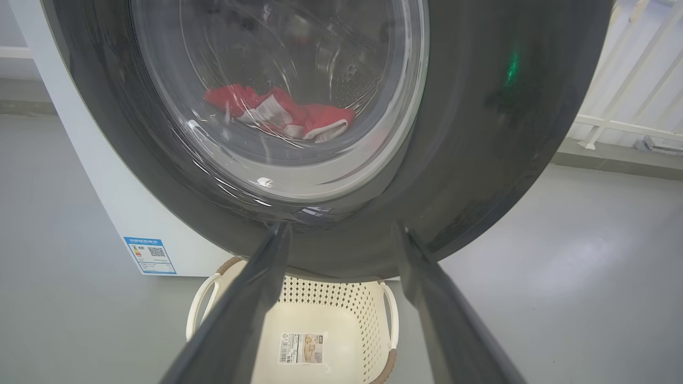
dist the point at (505, 270) to the cream basket at (330, 320): 499 mm
est. distance the point at (384, 354) to the point at (543, 229): 789 mm
the point at (620, 55) compared to the cream basket at (330, 320), nearer: the cream basket at (330, 320)
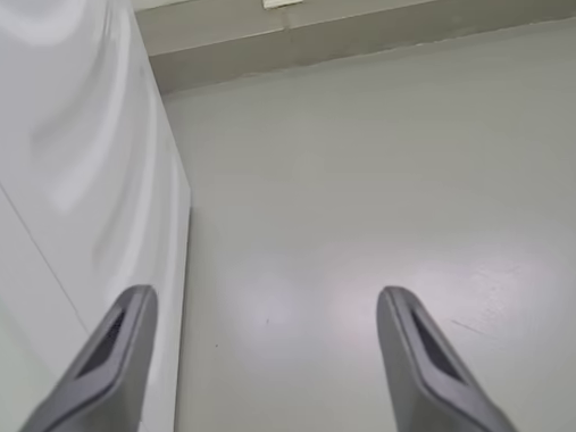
dist the point at (22, 85) to the point at (108, 22): 204 mm
est. distance the point at (238, 248) to the point at (68, 51): 330 mm
the point at (238, 248) compared to the point at (55, 262), nearer: the point at (55, 262)
